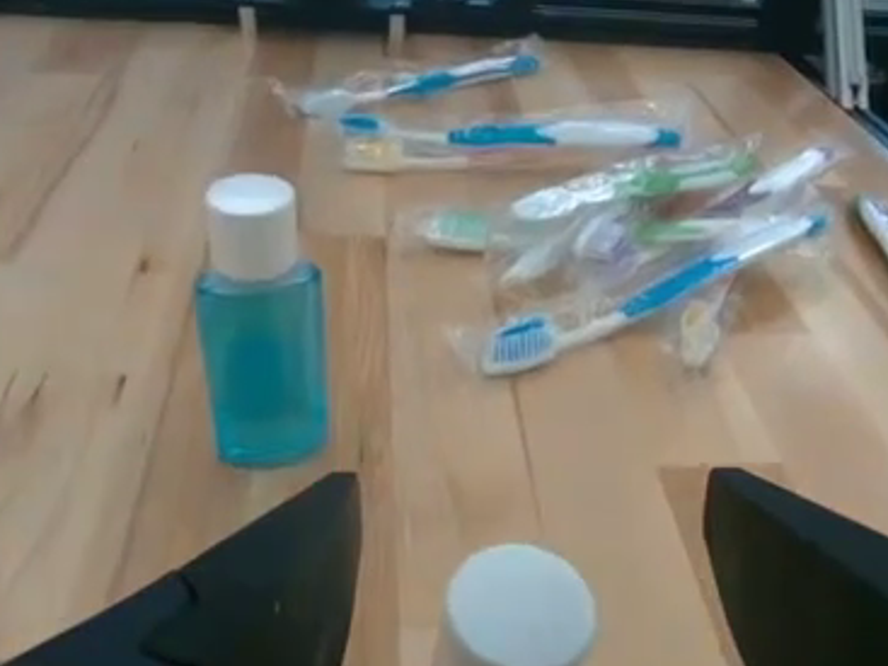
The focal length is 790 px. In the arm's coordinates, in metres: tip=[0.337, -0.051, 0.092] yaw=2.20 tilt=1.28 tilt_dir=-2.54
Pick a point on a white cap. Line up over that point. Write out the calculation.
White cap: at (250, 199)
Where the gripper would land: (529, 580)
Offset right in the picture ≈ -0.067 m
Offset up in the picture ≈ 0.109 m
Picture right, in the arm's axes = (cos(yaw), sin(yaw)) = (cos(2.20), sin(2.20)) = (-0.589, 0.808)
Picture up, in the arm's axes = (-sin(yaw), cos(yaw)) = (-0.808, -0.589)
Move = offset right · picture right + offset up · picture up = -0.067 · (-0.589, 0.808) + 0.109 · (-0.808, -0.589) = (-0.049, -0.118) m
New position = tip + move = (0.337, -0.051) + (-0.049, -0.118) = (0.288, -0.169) m
Length of the move = √((-0.049)² + (-0.118)²) = 0.128 m
Lined up before the move (within 0.02 m)? 0.128 ≥ 0.02, so no
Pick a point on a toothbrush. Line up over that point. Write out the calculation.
Toothbrush: at (528, 342)
Where the gripper would land: (529, 580)
Offset right in the picture ≈ 0.017 m
Offset up in the picture ≈ 0.164 m
Picture right, in the arm's axes = (cos(yaw), sin(yaw)) = (cos(2.20), sin(2.20)) = (-0.589, 0.808)
Picture up, in the arm's axes = (-sin(yaw), cos(yaw)) = (-0.808, -0.589)
Move = offset right · picture right + offset up · picture up = 0.017 · (-0.589, 0.808) + 0.164 · (-0.808, -0.589) = (-0.143, -0.083) m
New position = tip + move = (0.337, -0.051) + (-0.143, -0.083) = (0.194, -0.134) m
Length of the move = √((-0.143)² + (-0.083)²) = 0.165 m
Lined up before the move (within 0.02 m)? 0.165 ≥ 0.02, so no
